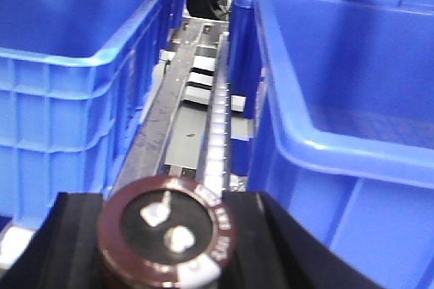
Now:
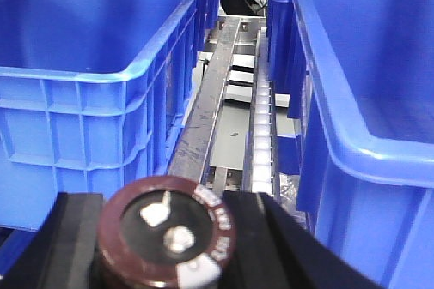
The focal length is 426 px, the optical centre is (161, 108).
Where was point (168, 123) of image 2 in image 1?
[128, 114]
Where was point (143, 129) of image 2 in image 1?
[106, 116]
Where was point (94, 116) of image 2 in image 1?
[60, 98]
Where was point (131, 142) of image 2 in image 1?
[94, 128]
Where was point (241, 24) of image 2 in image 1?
[205, 27]
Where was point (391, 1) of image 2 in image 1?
[343, 15]
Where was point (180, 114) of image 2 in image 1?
[139, 107]
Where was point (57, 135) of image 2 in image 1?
[20, 116]
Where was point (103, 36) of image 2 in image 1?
[68, 25]
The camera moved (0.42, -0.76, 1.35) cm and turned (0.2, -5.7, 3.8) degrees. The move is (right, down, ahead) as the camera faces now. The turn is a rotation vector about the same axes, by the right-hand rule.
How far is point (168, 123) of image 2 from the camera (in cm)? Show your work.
Same point in image 1: (128, 114)
Lens distortion: small
Corrected for the turn = (128, 114) rotated by (-0.2, 5.7, -3.8) degrees = (171, 116)
Shift in y = 116 - 123 = -7 px, too small to triangulate
Depth ≈ 49.4 cm
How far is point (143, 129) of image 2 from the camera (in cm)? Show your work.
Same point in image 1: (106, 116)
Lens distortion: small
Corrected for the turn = (106, 116) rotated by (-0.2, 5.7, -3.8) degrees = (149, 120)
Shift in y = 120 - 129 = -9 px, too small to triangulate
Depth ≈ 35.2 cm
